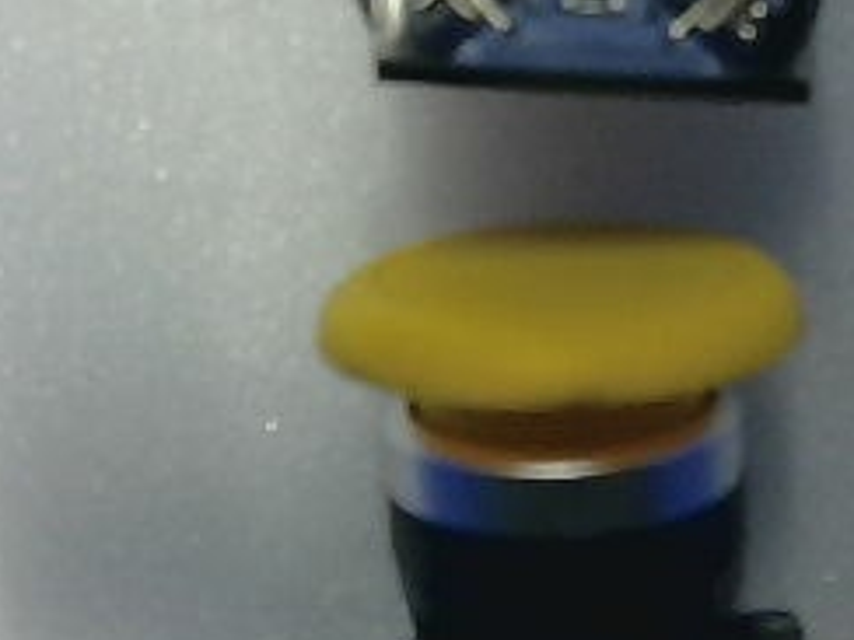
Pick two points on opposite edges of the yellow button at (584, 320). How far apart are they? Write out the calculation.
Physical size: about 4.2 cm
Opposite edges: (323, 320), (799, 320)
Size in the image = 799 - 323 = 476 px
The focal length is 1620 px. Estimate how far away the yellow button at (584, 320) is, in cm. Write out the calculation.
Depth = focal length * physical size / size in the image = 1620 * 4.2 / 476 = 14.3 cm
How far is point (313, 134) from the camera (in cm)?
17.3
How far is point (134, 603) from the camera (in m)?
0.18
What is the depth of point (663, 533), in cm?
13.7
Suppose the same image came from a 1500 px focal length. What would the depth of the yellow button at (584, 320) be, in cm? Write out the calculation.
Depth = focal length * physical size / size in the image = 1500 * 4.2 / 476 = 13.2 cm
